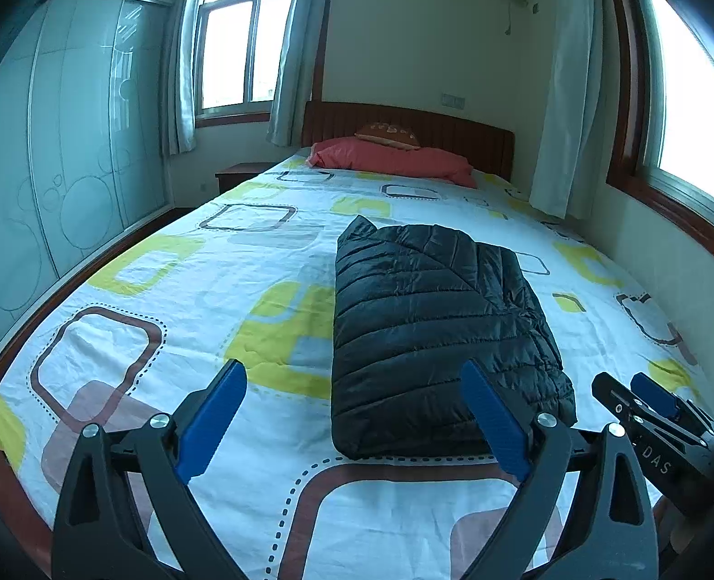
Locate the black quilted puffer jacket with one point.
x=428, y=329

Of the red pillow seen at x=391, y=160 and the surface at x=208, y=323, which sits deeper in the scene?
red pillow seen at x=391, y=160

Give me the range from the camera to the surface at x=250, y=510. [m]
0.17

What distance is the small orange cushion from the camera at? [m]
1.40

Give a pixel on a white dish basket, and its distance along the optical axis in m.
Not in this picture.

What's the distance to the patterned bedsheet seen at x=173, y=311 from the camera position? [m]
0.35

